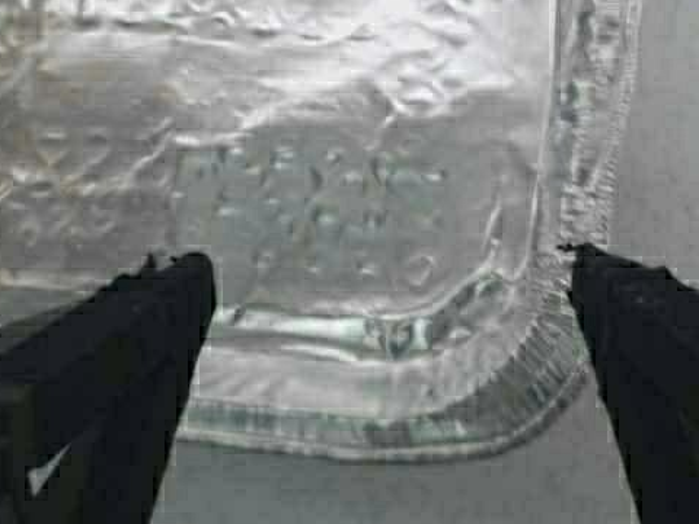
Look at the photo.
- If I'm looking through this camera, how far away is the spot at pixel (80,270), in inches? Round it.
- ~13 inches
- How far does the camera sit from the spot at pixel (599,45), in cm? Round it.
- ~27 centimeters
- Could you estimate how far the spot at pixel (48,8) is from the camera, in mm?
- ~372 millimeters
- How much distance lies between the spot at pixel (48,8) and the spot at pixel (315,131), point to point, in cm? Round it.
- ~12 centimeters
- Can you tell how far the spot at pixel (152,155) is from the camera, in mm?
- ~343 millimeters
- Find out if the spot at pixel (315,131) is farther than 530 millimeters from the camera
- nope
